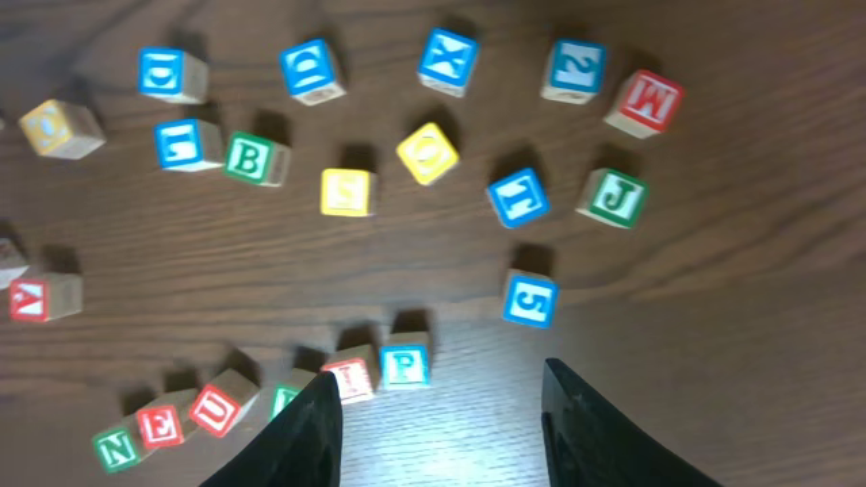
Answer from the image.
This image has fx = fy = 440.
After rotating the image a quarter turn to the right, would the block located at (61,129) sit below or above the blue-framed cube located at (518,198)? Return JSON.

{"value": "above"}

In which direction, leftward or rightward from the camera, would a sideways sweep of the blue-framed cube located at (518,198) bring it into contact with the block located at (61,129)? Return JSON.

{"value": "leftward"}

